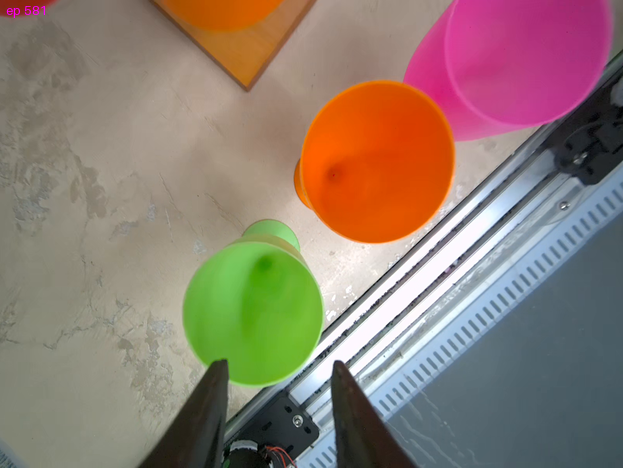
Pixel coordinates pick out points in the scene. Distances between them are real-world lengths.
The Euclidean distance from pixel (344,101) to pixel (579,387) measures 444 mm.
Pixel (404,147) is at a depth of 180 mm.
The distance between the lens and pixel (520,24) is 178 mm.
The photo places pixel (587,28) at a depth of 158 mm.
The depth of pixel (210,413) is 66 mm.
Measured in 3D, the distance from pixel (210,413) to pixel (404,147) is 173 mm.
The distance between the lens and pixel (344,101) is 147 mm.
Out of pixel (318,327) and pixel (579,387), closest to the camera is pixel (318,327).
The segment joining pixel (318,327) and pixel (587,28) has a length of 210 mm.
